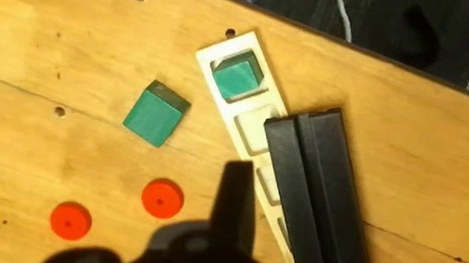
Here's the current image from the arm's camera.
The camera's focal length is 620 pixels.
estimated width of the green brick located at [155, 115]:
4 centimetres
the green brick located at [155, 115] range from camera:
52 centimetres
